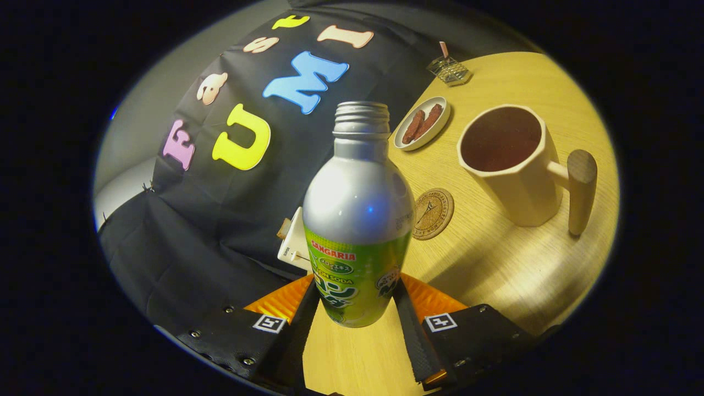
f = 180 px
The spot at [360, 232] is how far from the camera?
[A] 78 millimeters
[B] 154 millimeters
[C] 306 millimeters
[A]
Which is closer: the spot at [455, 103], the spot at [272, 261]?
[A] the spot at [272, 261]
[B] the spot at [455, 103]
[B]
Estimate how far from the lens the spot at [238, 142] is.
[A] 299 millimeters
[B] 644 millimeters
[B]
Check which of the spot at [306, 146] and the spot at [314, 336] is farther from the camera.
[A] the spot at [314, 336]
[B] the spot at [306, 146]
[B]
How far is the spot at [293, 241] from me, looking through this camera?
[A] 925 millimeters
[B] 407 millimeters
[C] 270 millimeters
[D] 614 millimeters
[B]
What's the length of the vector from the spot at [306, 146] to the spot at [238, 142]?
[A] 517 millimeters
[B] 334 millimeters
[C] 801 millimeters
[B]
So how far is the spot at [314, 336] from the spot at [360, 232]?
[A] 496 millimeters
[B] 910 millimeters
[A]
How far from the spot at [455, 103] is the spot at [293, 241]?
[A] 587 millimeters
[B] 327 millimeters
[A]
